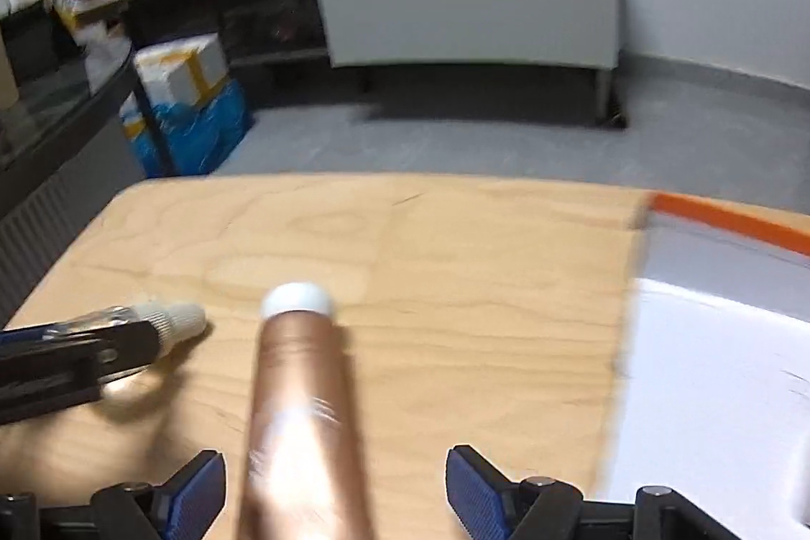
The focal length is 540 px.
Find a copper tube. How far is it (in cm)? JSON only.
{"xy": [302, 445], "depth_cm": 18.1}
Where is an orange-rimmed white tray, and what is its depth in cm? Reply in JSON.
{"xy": [762, 344], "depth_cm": 18.8}
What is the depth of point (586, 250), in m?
0.252
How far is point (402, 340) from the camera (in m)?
0.236
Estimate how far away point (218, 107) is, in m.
1.136
